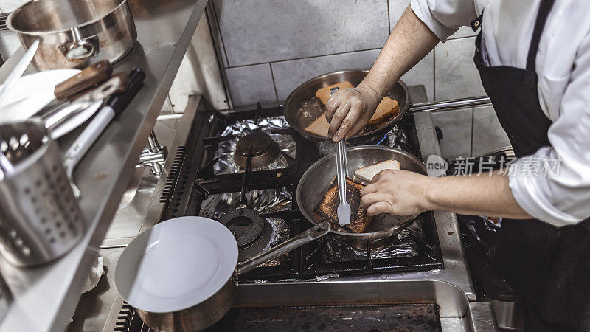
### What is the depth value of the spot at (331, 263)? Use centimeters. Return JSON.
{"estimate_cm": 135}

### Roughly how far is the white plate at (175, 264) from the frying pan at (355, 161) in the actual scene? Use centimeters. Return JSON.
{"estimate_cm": 51}

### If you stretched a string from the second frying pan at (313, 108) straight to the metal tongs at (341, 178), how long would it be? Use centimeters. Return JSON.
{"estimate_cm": 38}

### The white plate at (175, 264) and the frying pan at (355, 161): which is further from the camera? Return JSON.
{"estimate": "frying pan"}

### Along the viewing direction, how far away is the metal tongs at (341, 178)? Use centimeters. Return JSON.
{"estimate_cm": 138}

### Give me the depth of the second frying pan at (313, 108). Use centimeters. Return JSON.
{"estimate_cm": 172}

